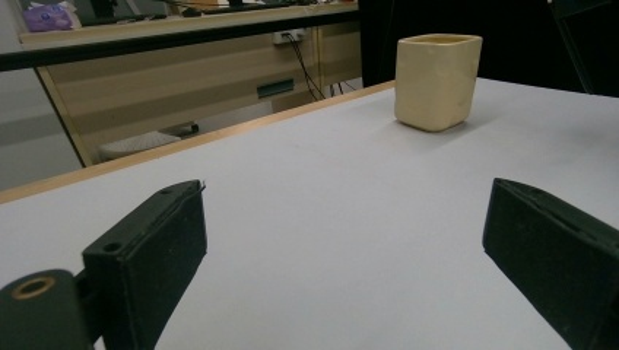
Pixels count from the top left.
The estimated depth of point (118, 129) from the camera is 1.304 meters.
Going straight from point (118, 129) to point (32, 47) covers 0.374 meters.
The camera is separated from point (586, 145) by 0.356 meters.
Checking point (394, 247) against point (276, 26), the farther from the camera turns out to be point (276, 26).
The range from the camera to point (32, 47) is 1.033 meters.
